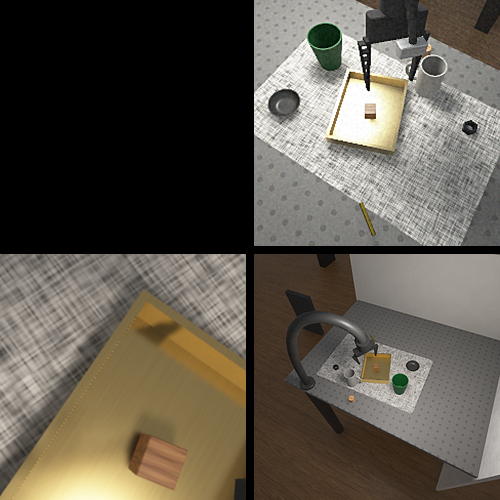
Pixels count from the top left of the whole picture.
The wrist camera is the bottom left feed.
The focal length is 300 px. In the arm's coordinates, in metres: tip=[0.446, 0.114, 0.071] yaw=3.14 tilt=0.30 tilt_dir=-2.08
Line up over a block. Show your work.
Block: at (158, 461)
Spot straight below the gripper: (92, 454)
Offset right in the picture ≈ 0.044 m
Offset up in the picture ≈ -0.002 m
Picture right, in the arm's axes = (cos(yaw), sin(yaw)) = (cos(3.14), sin(3.14)) = (-1.000, 0.002)
Picture up, in the arm's axes = (-sin(yaw), cos(yaw)) = (-0.002, -1.000)
Move = offset right × picture right + offset up × picture up = 0.044 × (-1.000, 0.002) + (-0.002) × (-0.002, -1.000) = (-0.044, 0.002) m
Goal = tip + move = (0.446, 0.114) + (-0.044, 0.002) = (0.402, 0.116) m
Distance to move = √((-0.044)² + 0.002²) = 0.044 m
Lined up before moving (within 0.02 m)? 0.044 ≥ 0.02, so no
